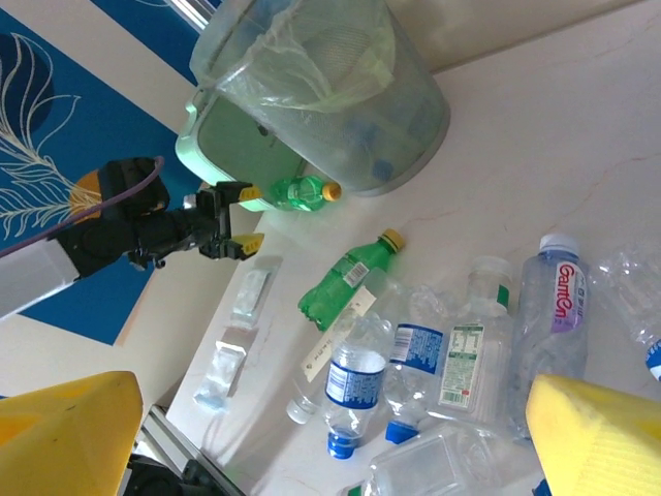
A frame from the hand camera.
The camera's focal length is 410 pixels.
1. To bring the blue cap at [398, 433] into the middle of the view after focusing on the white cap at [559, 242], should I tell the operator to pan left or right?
left
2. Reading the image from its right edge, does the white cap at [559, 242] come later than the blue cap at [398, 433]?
no
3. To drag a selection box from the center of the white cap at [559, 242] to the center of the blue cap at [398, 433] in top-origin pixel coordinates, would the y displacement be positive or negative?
positive
